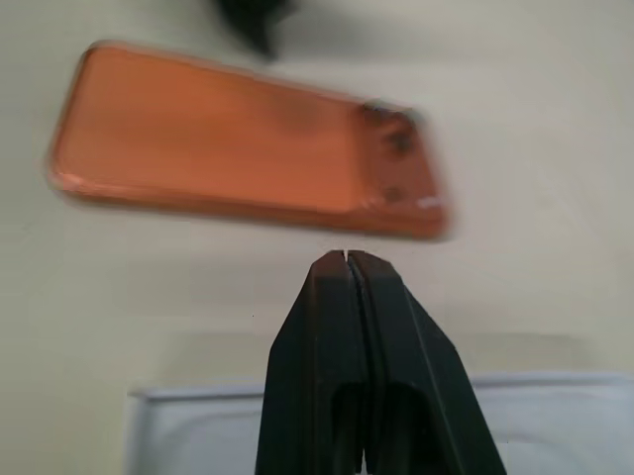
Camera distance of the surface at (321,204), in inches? approximately 5.8 inches
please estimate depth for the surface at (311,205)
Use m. approximately 0.145 meters
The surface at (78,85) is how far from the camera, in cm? approximately 13.7 centimeters
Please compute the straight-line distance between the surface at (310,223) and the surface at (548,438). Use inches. approximately 4.2 inches
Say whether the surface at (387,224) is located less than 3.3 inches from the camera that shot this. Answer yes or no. no
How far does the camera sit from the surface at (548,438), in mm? approximately 126 millimeters
